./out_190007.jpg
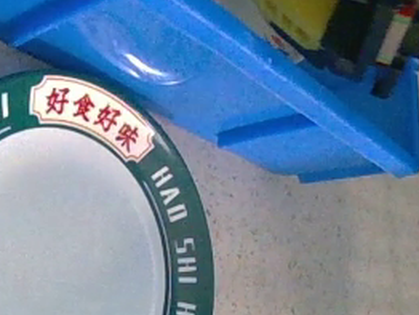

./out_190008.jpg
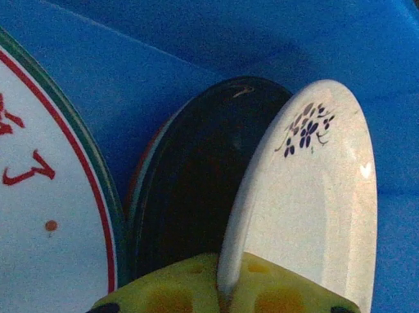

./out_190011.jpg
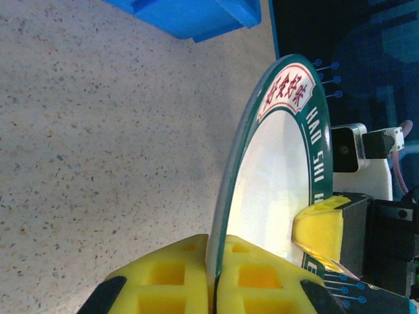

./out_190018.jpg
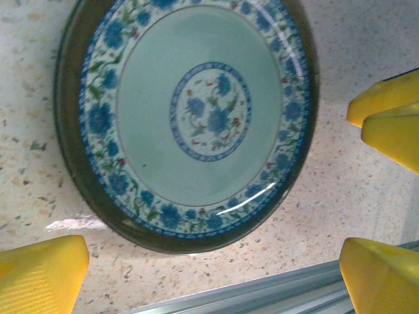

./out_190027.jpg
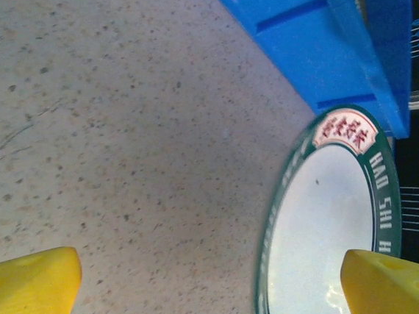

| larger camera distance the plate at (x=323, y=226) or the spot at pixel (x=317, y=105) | spot at pixel (x=317, y=105) |
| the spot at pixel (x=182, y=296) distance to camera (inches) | 8.3 |
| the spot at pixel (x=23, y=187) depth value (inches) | 5.5 |
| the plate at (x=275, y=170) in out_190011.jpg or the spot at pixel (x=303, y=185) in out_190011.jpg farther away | spot at pixel (x=303, y=185) in out_190011.jpg |
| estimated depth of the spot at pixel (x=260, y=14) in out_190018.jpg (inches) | 5.5 |
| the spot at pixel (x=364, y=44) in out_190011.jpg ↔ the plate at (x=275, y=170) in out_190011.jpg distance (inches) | 25.2 |
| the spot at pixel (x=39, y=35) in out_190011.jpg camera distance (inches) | 6.9 |
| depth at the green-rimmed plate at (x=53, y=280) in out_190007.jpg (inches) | 10.7 |
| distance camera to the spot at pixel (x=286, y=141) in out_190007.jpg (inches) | 14.6 |
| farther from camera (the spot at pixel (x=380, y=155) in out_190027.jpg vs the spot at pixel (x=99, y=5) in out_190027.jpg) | spot at pixel (x=380, y=155) in out_190027.jpg |
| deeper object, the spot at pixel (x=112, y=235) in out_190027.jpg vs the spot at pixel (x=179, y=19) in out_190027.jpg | spot at pixel (x=179, y=19) in out_190027.jpg |
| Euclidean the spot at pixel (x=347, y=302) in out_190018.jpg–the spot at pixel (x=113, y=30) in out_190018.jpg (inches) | 14.2 |
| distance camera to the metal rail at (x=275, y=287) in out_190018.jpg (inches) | 8.5 |
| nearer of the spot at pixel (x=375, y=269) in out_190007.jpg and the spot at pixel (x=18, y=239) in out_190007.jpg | spot at pixel (x=18, y=239) in out_190007.jpg |
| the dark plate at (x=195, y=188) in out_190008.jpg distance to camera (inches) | 4.9 |
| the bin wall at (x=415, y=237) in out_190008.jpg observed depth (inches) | 7.0 |
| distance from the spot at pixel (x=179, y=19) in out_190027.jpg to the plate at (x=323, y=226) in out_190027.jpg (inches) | 7.2 |
